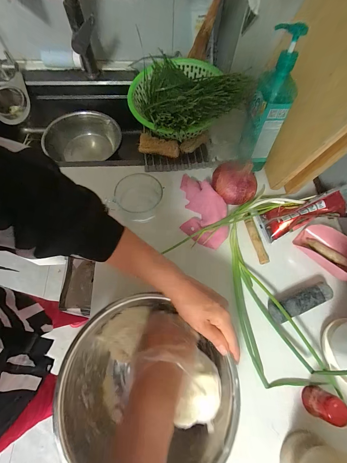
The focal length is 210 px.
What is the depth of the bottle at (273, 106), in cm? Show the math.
Edge pixels: (300, 22), (252, 170)
True span ≈ 34.9 cm
Span in the image = sqrt((300 - 252)^2 + (170 - 22)^2) = 156 px
Distance = focal length * true span / span in the image = 210 * 34.9 / 156 = 47.0 cm
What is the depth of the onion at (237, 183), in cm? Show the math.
Edge pixels: (211, 183), (257, 183)
True span ≈ 11.2 cm
Span in the image = 257 - 211 = 46 px
Distance = focal length * true span / span in the image = 210 * 11.2 / 46 = 51.1 cm
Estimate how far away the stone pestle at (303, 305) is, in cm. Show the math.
Edge pixels: (269, 313), (333, 291)
True span ≈ 13.8 cm
Span in the image = sqrt((333 - 269)^2 + (313 - 291)^2) = 68 px
Distance = focal length * true span / span in the image = 210 * 13.8 / 68 = 42.6 cm
